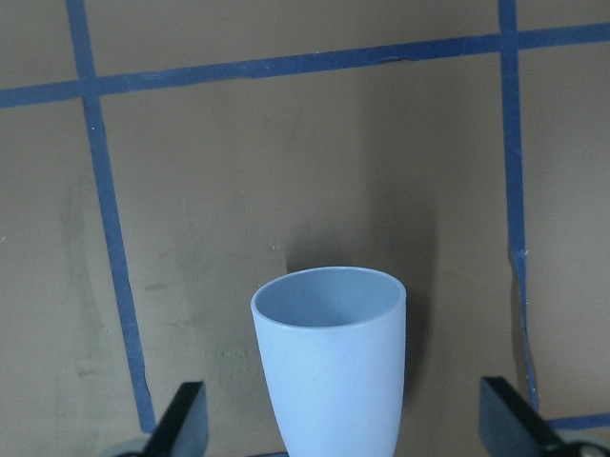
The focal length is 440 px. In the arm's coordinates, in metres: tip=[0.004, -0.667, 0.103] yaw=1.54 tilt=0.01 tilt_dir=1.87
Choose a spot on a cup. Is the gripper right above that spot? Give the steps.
Cup: at (320, 340)
Spot straight below the gripper: (333, 353)
Gap right in the picture: about -0.006 m
Gap up in the picture: about 0.007 m
Picture right, in the arm's axes = (cos(yaw), sin(yaw)) = (cos(1.54), sin(1.54)) = (0.031, 1.000)
Picture up, in the arm's axes = (-sin(yaw), cos(yaw)) = (-1.000, 0.031)
Move = gap right * picture right + gap up * picture up = -0.006 * (0.031, 1.000) + 0.007 * (-1.000, 0.031) = (-0.007, -0.006) m
Target = tip + move = (0.004, -0.667) + (-0.007, -0.006) = (-0.003, -0.673) m
Distance to move = sqrt((-0.007)^2 + (-0.006)^2) = 0.009 m
Lined up (within 0.02 m)? 0.009 < 0.02, so yes
